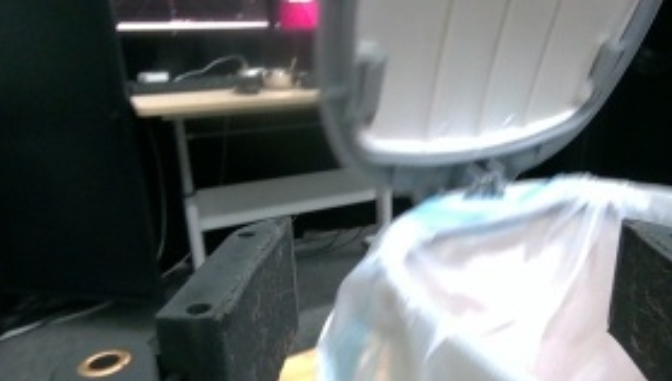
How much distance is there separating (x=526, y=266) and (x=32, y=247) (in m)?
1.734

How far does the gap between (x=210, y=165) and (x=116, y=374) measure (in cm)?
185.8

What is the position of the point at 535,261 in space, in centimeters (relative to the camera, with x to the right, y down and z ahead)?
(10.9, 3.9, 27.3)

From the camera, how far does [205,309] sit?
7.5 centimetres

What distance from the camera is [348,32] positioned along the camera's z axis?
7.65 inches

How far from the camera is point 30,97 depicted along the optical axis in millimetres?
1490

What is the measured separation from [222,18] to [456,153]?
1.574 metres

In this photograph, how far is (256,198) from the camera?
6.334 ft

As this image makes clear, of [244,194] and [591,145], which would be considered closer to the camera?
[591,145]

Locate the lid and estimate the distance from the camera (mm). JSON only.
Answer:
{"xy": [492, 47], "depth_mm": 242}

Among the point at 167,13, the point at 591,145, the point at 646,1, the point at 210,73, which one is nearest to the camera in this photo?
the point at 646,1

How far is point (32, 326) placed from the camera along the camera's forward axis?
1.729 metres

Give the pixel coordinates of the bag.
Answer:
(519, 336)

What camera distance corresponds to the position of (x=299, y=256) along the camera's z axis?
7.117 ft

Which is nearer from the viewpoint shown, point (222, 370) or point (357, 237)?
point (222, 370)

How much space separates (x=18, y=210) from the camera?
1638 millimetres

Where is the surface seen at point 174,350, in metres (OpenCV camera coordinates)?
(-0.022, 0.022, 0.072)

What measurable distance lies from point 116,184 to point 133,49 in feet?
1.338

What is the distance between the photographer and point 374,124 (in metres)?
0.231
